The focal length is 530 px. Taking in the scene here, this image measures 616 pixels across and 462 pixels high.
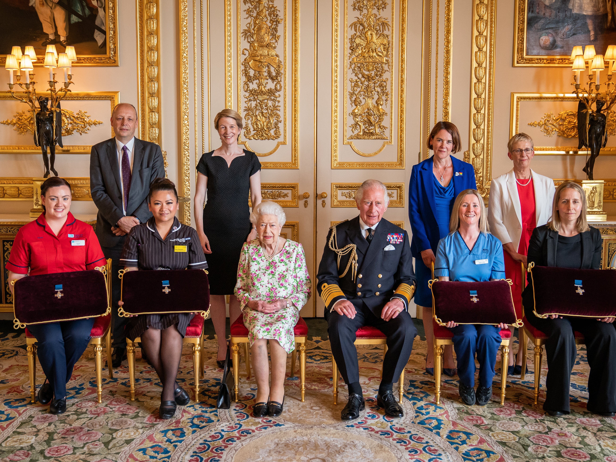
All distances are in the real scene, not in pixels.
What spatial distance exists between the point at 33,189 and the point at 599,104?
4917 mm

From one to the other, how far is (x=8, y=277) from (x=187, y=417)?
1338 millimetres

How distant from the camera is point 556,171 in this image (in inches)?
184

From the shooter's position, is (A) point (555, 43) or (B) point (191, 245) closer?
(B) point (191, 245)

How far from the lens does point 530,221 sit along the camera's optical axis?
340 cm

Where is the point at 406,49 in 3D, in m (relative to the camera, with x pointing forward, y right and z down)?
(4.64, 0.87, -1.60)

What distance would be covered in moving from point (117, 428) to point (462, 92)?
147 inches

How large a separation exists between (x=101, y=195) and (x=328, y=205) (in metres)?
1.97

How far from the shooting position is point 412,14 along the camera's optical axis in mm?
4604

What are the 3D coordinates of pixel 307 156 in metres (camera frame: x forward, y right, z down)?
(4.73, 0.00, -0.67)

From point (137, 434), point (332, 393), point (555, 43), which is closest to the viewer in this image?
point (137, 434)

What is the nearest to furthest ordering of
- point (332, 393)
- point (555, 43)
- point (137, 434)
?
point (137, 434) < point (332, 393) < point (555, 43)

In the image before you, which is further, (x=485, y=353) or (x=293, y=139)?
(x=293, y=139)

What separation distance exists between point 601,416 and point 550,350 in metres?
0.42

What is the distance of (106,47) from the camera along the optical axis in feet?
15.1

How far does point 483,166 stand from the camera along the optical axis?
466cm

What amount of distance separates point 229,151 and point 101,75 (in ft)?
6.30

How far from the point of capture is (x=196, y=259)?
3.10 m

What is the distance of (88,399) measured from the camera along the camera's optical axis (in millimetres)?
3036

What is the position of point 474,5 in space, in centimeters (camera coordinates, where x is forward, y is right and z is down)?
(453, 144, -195)

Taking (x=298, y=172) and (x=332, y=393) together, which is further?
(x=298, y=172)

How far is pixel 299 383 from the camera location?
3.27m

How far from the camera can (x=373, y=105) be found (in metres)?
4.68
